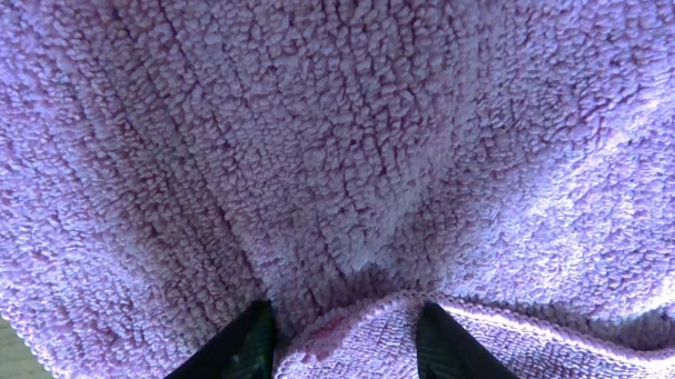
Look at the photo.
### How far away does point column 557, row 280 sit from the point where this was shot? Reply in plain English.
From the lens, point column 557, row 280 is about 91 millimetres away.

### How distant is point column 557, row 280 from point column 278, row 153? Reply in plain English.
The real-world distance between point column 278, row 153 and point column 557, row 280 is approximately 77 millimetres.

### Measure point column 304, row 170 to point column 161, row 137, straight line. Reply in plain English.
Point column 304, row 170 and point column 161, row 137 are 28 millimetres apart.

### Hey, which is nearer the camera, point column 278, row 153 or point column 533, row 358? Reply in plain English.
For point column 278, row 153 versus point column 533, row 358, closer to the camera is point column 278, row 153.

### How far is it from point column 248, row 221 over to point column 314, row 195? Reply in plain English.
Point column 314, row 195 lies at a distance from point column 248, row 221 of about 16 millimetres.

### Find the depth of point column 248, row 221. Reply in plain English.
Point column 248, row 221 is at a depth of 79 millimetres.

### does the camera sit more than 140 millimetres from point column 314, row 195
No.

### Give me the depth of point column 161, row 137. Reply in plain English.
Seen from the camera, point column 161, row 137 lies at a depth of 71 millimetres.

